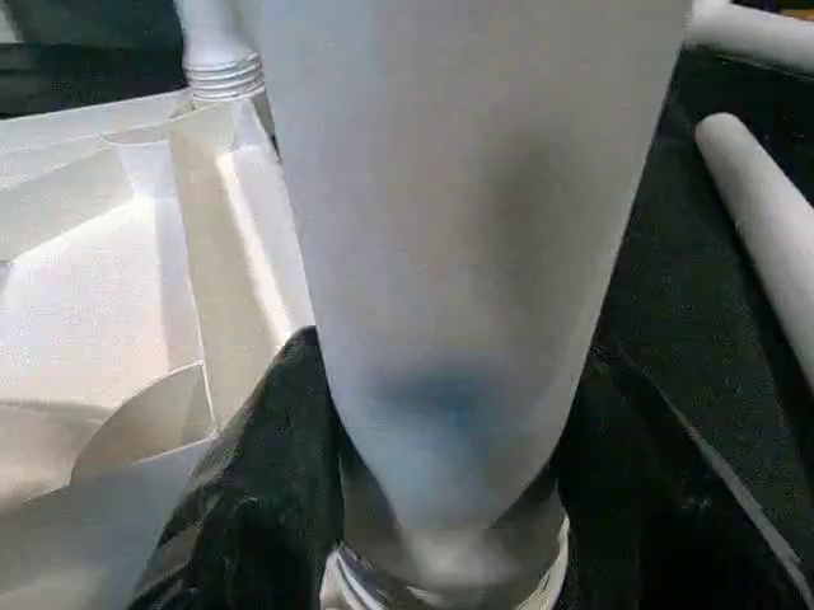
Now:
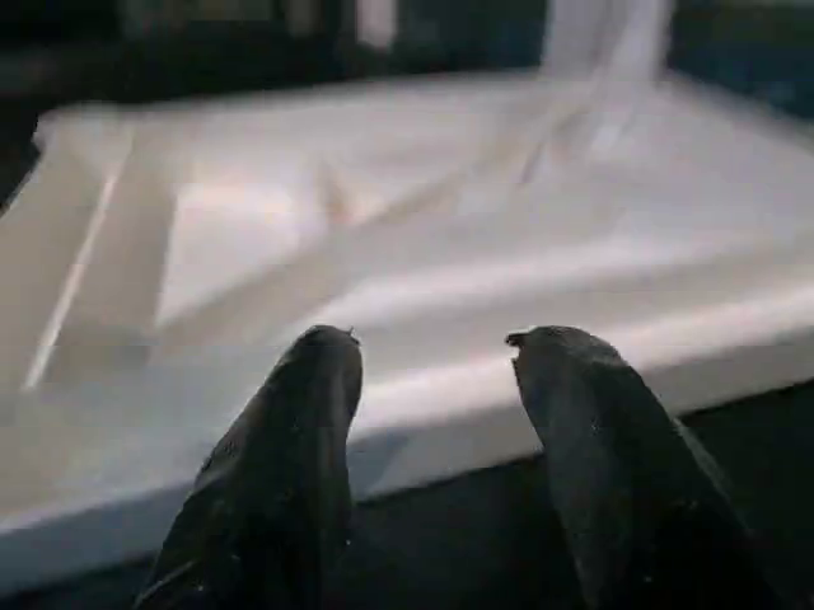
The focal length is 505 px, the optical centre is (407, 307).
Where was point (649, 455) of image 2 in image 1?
on the gripper
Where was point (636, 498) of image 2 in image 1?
on the gripper
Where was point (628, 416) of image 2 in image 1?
on the gripper
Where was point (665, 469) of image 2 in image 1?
on the gripper
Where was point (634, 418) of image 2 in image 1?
on the gripper
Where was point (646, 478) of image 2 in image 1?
on the gripper
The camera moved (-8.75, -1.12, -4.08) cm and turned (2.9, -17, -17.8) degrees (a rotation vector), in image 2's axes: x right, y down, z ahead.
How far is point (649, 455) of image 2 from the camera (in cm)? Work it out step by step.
In image 1: it moves with the camera, so can't triangulate
Depth by eye ≈ 7.2 cm
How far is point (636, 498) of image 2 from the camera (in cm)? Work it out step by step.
In image 1: it moves with the camera, so can't triangulate
Depth by eye ≈ 7.0 cm
